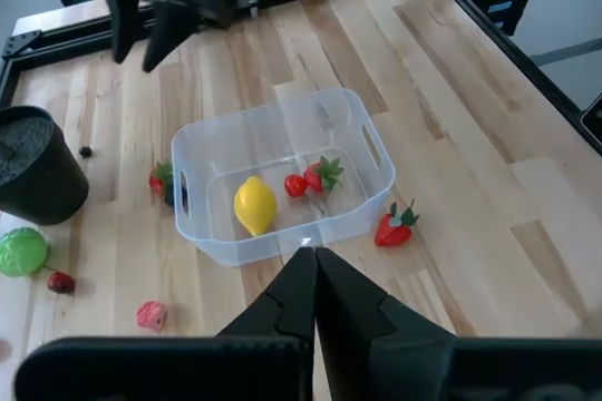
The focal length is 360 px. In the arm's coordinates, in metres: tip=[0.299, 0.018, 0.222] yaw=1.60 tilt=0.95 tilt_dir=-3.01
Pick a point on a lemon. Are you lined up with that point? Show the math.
Lemon: pixel (255, 202)
Spot straight below the gripper: (341, 380)
Error right in the image ≈ -0.069 m
Error up in the image ≈ 0.155 m
Image right, in the arm's axes = (cos(yaw), sin(yaw)) = (cos(1.60), sin(1.60)) = (-0.029, 1.000)
Image up, in the arm's axes = (-sin(yaw), cos(yaw)) = (-1.000, -0.029)
Move = error right × image right + error up × image up = -0.069 × (-0.029, 1.000) + 0.155 × (-1.000, -0.029) = (-0.153, -0.073) m
New position = tip + move = (0.299, 0.018) + (-0.153, -0.073) = (0.146, -0.055) m
Distance to move = √((-0.153)² + (-0.073)²) = 0.170 m
Lined up (within 0.02 m)? 0.170 ≥ 0.02, so no
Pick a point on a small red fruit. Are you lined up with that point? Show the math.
Small red fruit: pixel (295, 183)
Spot straight below the gripper: (341, 380)
Error right in the image ≈ -0.031 m
Error up in the image ≈ 0.192 m
Image right, in the arm's axes = (cos(yaw), sin(yaw)) = (cos(1.60), sin(1.60)) = (-0.029, 1.000)
Image up, in the arm's axes = (-sin(yaw), cos(yaw)) = (-1.000, -0.029)
Move = error right × image right + error up × image up = -0.031 × (-0.029, 1.000) + 0.192 × (-1.000, -0.029) = (-0.191, -0.037) m
New position = tip + move = (0.299, 0.018) + (-0.191, -0.037) = (0.108, -0.019) m
Distance to move = √((-0.191)² + (-0.037)²) = 0.195 m
Lined up (within 0.02 m)? 0.195 ≥ 0.02, so no
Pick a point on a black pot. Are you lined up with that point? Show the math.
Black pot: pixel (42, 196)
Spot straight below the gripper: (341, 380)
Error right in the image ≈ -0.301 m
Error up in the image ≈ 0.178 m
Image right, in the arm's axes = (cos(yaw), sin(yaw)) = (cos(1.60), sin(1.60)) = (-0.029, 1.000)
Image up, in the arm's axes = (-sin(yaw), cos(yaw)) = (-1.000, -0.029)
Move = error right × image right + error up × image up = -0.301 × (-0.029, 1.000) + 0.178 × (-1.000, -0.029) = (-0.169, -0.306) m
New position = tip + move = (0.299, 0.018) + (-0.169, -0.306) = (0.130, -0.288) m
Distance to move = √((-0.169)² + (-0.306)²) = 0.350 m
Lined up (within 0.02 m)? 0.350 ≥ 0.02, so no
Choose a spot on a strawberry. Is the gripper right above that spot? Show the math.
Strawberry: pixel (394, 233)
Spot straight below the gripper: (341, 380)
Error right in the image ≈ 0.061 m
Error up in the image ≈ 0.125 m
Image right, in the arm's axes = (cos(yaw), sin(yaw)) = (cos(1.60), sin(1.60)) = (-0.029, 1.000)
Image up, in the arm's axes = (-sin(yaw), cos(yaw)) = (-1.000, -0.029)
Move = error right × image right + error up × image up = 0.061 × (-0.029, 1.000) + 0.125 × (-1.000, -0.029) = (-0.127, 0.057) m
New position = tip + move = (0.299, 0.018) + (-0.127, 0.057) = (0.172, 0.075) m
Distance to move = √((-0.127)² + 0.057²) = 0.139 m
Lined up (within 0.02 m)? 0.139 ≥ 0.02, so no
